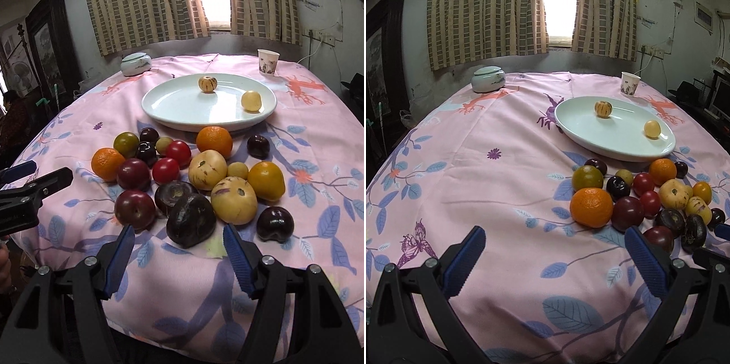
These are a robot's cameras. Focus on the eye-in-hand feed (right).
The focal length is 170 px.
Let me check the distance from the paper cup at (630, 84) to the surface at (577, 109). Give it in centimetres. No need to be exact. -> 30 centimetres
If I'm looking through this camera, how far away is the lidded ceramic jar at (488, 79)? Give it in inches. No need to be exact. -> 20 inches
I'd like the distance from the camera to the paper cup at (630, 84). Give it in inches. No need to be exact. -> 19 inches
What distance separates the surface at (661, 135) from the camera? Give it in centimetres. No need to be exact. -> 31 centimetres
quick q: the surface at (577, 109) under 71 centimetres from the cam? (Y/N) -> Y
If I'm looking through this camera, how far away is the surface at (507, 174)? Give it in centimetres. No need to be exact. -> 25 centimetres
